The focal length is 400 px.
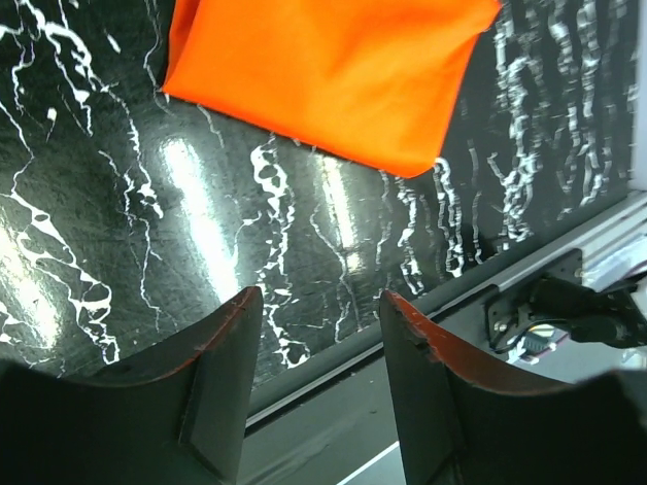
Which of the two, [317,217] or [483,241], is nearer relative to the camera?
[317,217]

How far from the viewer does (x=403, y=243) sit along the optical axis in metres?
0.414

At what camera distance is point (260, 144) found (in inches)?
12.55

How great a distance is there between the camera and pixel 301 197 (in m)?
0.346

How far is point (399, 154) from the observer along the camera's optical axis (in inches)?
13.67

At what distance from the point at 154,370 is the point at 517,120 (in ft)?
1.605

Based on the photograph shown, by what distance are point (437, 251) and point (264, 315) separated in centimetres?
20.5

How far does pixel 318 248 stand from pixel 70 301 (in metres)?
0.196

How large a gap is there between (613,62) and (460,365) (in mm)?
626

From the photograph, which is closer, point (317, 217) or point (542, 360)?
point (317, 217)

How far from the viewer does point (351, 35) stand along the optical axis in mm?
292

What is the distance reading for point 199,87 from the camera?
0.874 ft

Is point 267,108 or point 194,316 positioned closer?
point 267,108

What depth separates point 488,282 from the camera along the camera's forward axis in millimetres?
506

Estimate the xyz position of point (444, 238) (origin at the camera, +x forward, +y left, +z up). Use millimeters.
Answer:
(441, -133, 4)

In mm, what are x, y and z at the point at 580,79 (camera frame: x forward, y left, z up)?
(498, -322, 204)

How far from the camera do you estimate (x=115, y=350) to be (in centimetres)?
29.8
